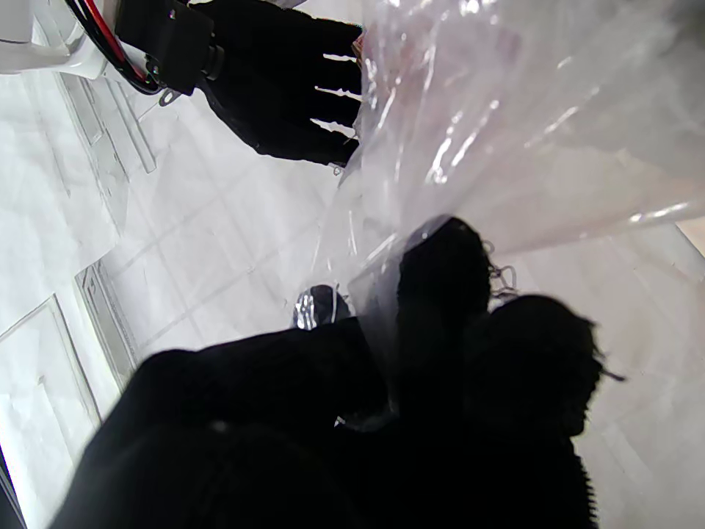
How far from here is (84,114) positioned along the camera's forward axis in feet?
2.006

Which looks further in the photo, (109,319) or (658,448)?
(109,319)

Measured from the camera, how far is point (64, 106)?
2.039 ft

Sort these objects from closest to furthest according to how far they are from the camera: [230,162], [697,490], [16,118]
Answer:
[697,490] < [230,162] < [16,118]

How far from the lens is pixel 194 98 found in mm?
569

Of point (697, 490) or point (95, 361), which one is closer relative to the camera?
point (697, 490)

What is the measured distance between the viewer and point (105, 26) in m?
0.197

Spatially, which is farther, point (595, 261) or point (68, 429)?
point (68, 429)

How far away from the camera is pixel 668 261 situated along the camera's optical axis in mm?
413

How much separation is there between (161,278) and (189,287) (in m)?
0.047

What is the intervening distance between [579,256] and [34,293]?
749 millimetres

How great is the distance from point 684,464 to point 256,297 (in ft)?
1.602

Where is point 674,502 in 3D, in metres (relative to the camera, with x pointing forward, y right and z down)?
(0.387, 0.315, 0.233)

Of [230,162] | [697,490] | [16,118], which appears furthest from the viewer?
[16,118]

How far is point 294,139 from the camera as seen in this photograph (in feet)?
0.903

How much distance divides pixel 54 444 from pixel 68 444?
0.99 inches

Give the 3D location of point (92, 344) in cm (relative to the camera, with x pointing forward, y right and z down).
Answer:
(56.2, -37.2, 11.4)

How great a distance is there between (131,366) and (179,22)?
0.486m

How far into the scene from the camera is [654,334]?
1.341 feet

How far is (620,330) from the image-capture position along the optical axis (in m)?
0.415

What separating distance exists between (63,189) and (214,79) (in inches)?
20.02

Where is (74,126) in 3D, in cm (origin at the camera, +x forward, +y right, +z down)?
(61.3, -43.0, -21.2)

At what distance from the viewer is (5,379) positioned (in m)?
0.594
